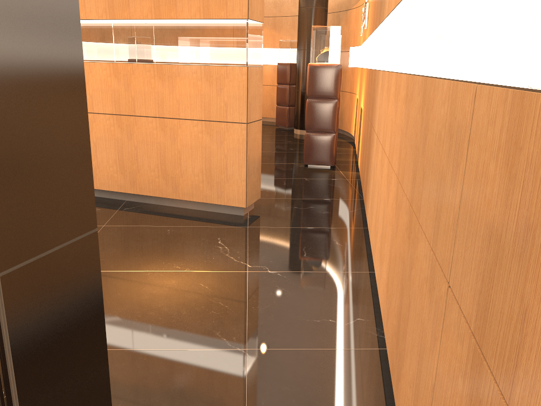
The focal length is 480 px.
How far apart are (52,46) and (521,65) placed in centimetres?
117

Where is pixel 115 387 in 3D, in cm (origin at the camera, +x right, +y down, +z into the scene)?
(-73, 87, 225)

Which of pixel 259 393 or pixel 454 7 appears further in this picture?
pixel 259 393

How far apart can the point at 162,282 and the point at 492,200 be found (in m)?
2.71

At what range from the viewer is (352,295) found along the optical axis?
3197 millimetres

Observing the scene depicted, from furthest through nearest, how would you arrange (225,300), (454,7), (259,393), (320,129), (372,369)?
(320,129) → (225,300) → (372,369) → (259,393) → (454,7)

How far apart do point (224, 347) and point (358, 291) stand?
1103 millimetres

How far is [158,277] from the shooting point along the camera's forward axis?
3395 millimetres

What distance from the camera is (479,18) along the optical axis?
3.76 feet

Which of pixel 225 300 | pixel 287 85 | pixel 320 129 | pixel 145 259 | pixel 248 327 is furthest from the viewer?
pixel 287 85

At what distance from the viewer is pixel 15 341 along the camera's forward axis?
1322 mm

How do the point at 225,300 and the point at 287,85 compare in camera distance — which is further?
the point at 287,85

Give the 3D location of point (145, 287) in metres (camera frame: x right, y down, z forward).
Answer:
(-0.85, 0.57, 3.25)

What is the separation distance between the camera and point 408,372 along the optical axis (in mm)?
1753

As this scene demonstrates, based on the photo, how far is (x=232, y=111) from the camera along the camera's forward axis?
14.8ft

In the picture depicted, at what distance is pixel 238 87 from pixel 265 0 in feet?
27.8

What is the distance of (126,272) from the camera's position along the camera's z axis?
3461 mm

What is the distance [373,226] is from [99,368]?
2433 mm

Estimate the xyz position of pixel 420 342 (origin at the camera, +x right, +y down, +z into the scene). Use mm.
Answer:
(496, 461, 1581)

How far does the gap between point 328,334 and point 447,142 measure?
5.43 ft

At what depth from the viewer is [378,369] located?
7.96 feet

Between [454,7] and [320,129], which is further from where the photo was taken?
[320,129]

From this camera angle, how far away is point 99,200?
17.2 feet
